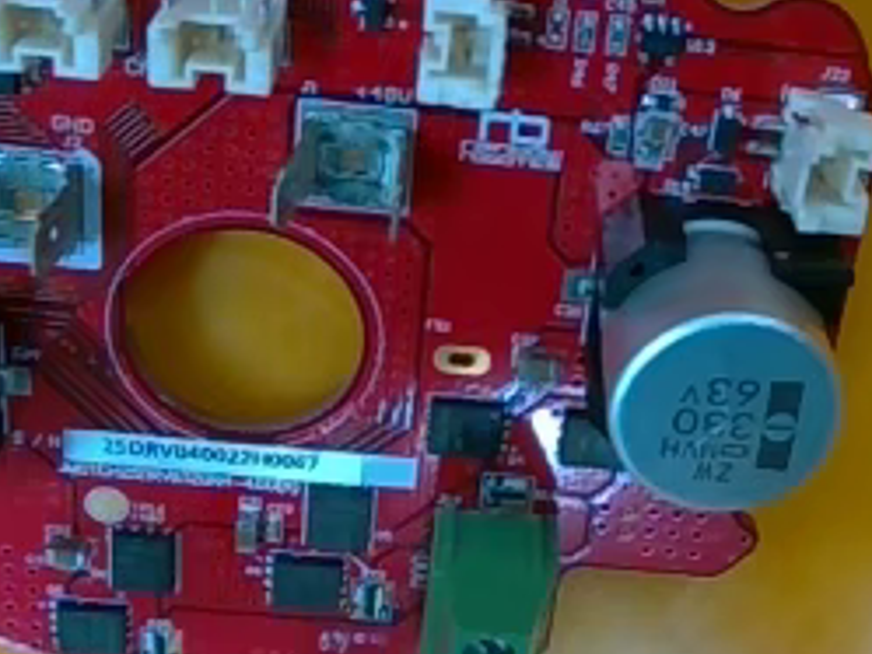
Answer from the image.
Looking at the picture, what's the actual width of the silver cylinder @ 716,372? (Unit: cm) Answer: 1.7 cm.
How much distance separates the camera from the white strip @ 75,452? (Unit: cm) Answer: 10.9 cm.
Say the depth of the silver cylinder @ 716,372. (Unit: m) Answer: 0.089 m.
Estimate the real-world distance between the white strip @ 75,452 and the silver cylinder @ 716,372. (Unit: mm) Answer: 54 mm.
